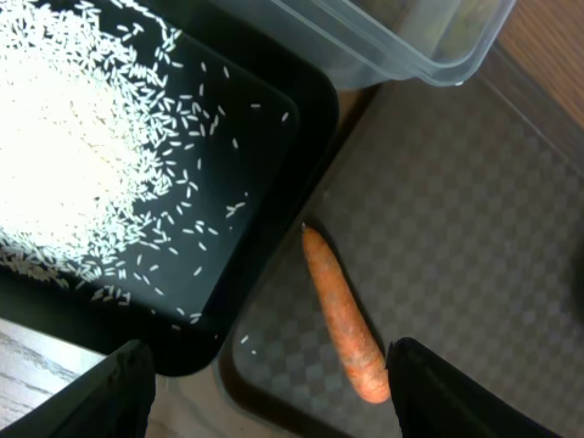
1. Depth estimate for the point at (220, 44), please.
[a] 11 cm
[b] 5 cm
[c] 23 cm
c
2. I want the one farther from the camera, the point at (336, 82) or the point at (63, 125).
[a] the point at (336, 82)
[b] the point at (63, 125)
a
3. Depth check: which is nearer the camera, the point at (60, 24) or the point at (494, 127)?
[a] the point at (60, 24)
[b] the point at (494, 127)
a
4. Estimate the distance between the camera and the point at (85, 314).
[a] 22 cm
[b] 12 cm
a
